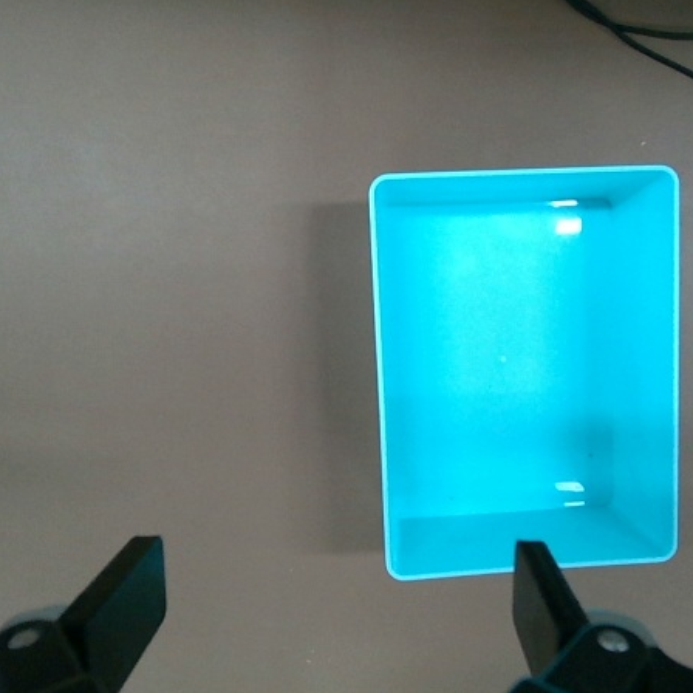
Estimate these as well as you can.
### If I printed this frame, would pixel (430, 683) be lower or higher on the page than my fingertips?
lower

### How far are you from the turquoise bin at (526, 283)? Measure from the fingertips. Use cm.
43.7 cm

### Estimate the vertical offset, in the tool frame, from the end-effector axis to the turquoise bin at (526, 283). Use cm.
up: 6.2 cm

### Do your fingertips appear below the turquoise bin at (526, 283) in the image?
yes

